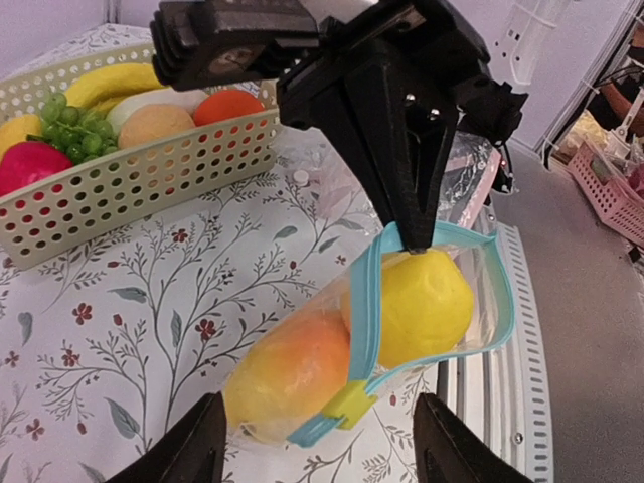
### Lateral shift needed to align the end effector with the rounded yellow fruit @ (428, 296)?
0.052 metres to the right to line up with the rounded yellow fruit @ (428, 296).

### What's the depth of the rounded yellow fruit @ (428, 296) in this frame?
It's about 0.157 metres away.

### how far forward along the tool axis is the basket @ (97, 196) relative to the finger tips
About 0.146 metres.

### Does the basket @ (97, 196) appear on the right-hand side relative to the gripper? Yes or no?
No

